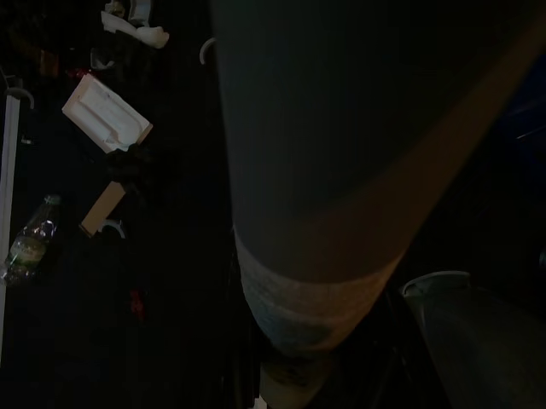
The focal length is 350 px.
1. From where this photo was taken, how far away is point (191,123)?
Approx. 631 mm.
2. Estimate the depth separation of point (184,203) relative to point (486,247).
Approx. 91 mm.
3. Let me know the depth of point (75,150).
Approx. 679 mm.
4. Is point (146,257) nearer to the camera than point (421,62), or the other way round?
Point (421,62).
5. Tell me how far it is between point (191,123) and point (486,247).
Approx. 537 mm.
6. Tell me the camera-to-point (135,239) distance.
Approx. 646 mm.
